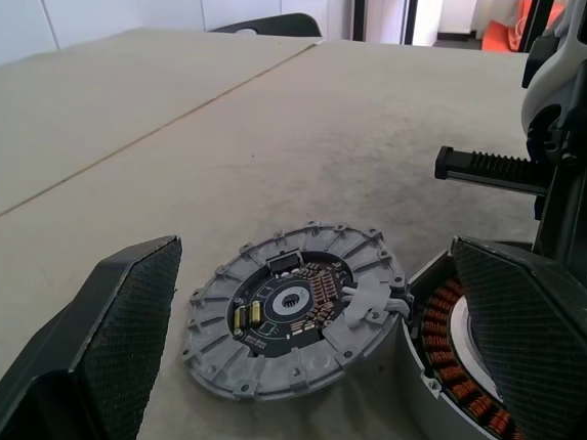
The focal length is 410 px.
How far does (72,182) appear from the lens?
282 millimetres

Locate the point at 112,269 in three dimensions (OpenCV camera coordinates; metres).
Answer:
(-0.033, 0.009, 0.073)

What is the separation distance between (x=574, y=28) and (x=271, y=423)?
0.161 meters

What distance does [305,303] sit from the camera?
150 millimetres

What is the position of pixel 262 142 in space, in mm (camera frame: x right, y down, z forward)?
(-25, -63, 326)

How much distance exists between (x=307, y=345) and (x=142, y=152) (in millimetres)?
239

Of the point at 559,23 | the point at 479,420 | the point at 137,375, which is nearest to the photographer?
the point at 137,375

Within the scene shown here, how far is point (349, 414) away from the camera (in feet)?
0.450

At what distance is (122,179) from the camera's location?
0.930ft

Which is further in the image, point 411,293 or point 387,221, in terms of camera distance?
point 387,221

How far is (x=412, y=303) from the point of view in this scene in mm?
138

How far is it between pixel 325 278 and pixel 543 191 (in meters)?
0.087

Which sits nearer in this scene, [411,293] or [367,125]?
[411,293]

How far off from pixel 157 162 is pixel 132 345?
0.253 metres

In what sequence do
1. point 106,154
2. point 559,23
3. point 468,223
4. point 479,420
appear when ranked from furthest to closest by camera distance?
point 106,154 → point 468,223 → point 559,23 → point 479,420

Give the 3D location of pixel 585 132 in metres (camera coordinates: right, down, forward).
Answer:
(0.088, -0.026, 0.123)

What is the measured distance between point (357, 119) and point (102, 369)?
1.090 ft

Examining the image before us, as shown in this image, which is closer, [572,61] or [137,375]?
[137,375]

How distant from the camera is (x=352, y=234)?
0.166 meters

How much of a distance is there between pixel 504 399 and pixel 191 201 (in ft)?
0.695

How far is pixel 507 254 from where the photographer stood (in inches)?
3.22

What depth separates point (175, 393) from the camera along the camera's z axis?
14.5 cm

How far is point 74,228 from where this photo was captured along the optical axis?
23.8 cm
